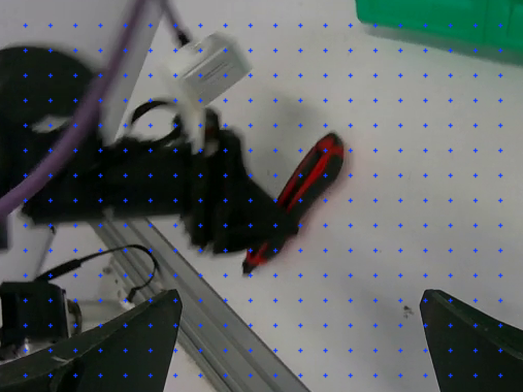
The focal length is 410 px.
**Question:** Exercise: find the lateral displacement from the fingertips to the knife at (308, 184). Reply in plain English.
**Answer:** Roughly 0.007m to the right.

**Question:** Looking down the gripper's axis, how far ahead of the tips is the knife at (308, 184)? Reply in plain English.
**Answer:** That'd be 0.193m.

